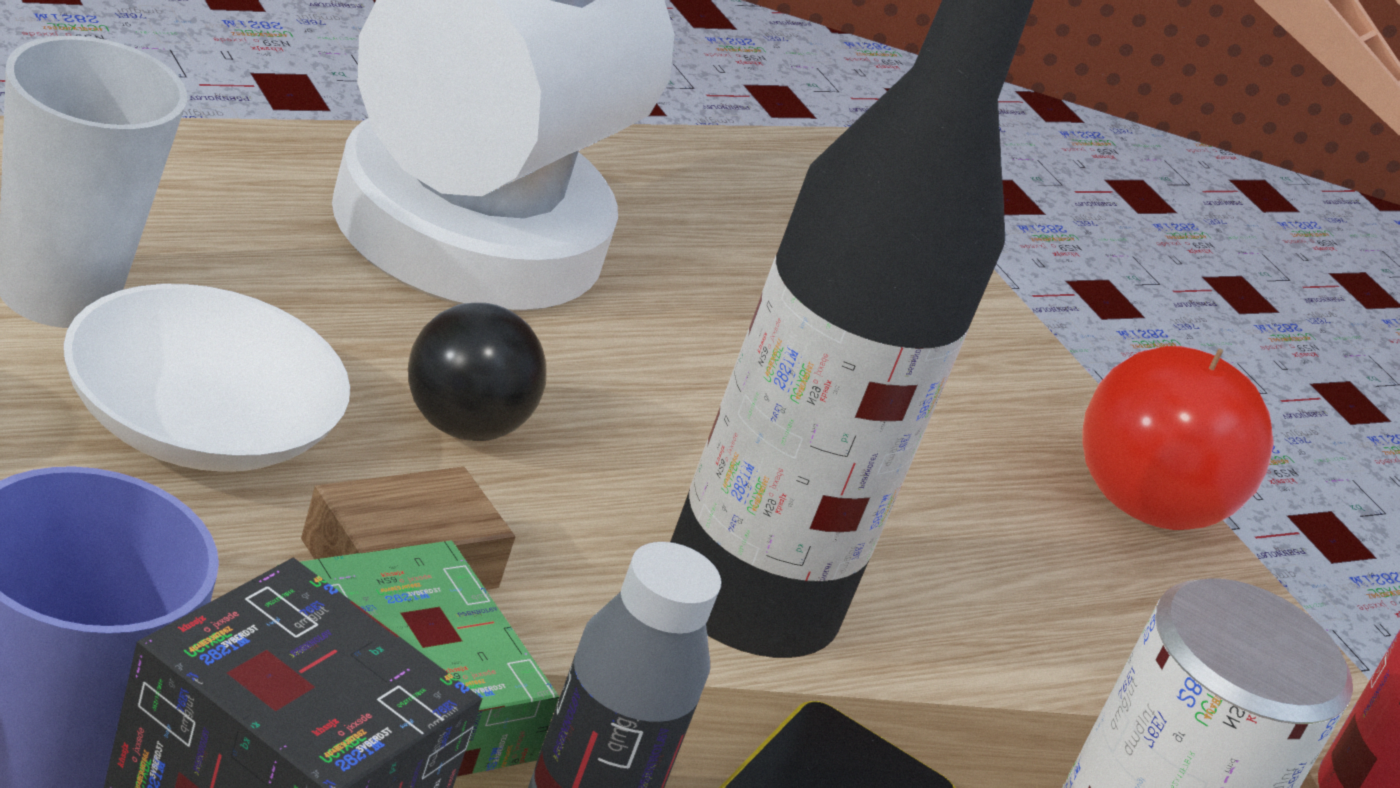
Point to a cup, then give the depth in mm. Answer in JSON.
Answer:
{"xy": [79, 169], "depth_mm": 952}

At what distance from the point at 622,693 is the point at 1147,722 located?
7.65 inches

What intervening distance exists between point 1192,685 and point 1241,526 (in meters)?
1.66

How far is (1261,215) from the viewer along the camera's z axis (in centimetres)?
307.7

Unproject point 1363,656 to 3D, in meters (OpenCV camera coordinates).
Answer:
(0.626, 0.248, 2.340)

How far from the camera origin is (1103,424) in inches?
43.15

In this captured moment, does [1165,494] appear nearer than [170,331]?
No

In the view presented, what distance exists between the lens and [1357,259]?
10.026 ft

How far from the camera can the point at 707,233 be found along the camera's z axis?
122.2 centimetres

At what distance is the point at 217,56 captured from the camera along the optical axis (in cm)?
262.5

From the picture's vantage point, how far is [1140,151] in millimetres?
3126

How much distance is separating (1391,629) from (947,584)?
1.47 meters

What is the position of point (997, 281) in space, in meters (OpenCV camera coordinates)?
(0.152, -0.058, 1.271)

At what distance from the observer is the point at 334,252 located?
3.635 feet

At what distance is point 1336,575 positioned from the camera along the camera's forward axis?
2443mm

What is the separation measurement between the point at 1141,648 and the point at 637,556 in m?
0.20

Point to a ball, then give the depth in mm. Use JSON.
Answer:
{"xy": [477, 371], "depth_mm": 985}

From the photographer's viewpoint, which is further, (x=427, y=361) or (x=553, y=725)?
(x=427, y=361)

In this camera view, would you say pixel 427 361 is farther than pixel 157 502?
Yes
